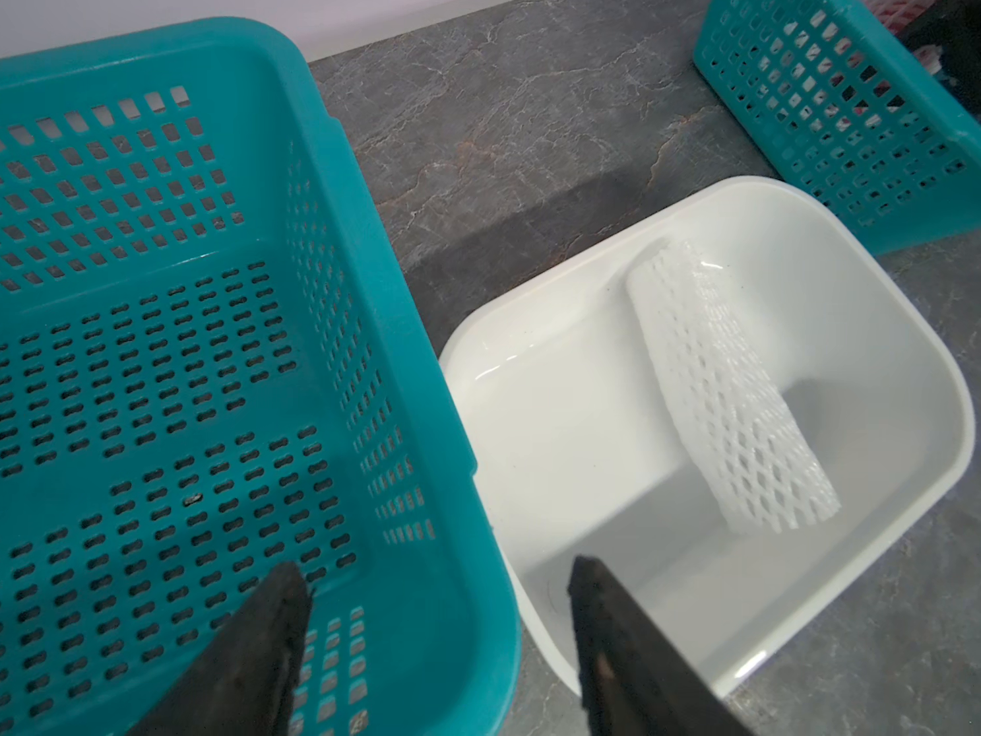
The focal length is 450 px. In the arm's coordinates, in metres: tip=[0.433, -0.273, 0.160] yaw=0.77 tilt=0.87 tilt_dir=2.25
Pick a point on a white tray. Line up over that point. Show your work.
White tray: at (590, 481)
Spot straight below the gripper: (408, 562)
Error right in the picture: about 0.103 m
Error up in the picture: about 0.034 m
Picture right, in the arm's axes = (cos(yaw), sin(yaw)) = (cos(0.77), sin(0.77)) = (0.718, 0.696)
Picture up, in the arm's axes = (-sin(yaw), cos(yaw)) = (-0.696, 0.718)
Move = error right * picture right + error up * picture up = 0.103 * (0.718, 0.696) + 0.034 * (-0.696, 0.718) = (0.050, 0.096) m
Goal = tip + move = (0.433, -0.273) + (0.050, 0.096) = (0.483, -0.177) m
Length of the move = sqrt(0.050^2 + 0.096^2) = 0.108 m
Lined up already (within 0.02 m)? 0.108 >= 0.02, so no
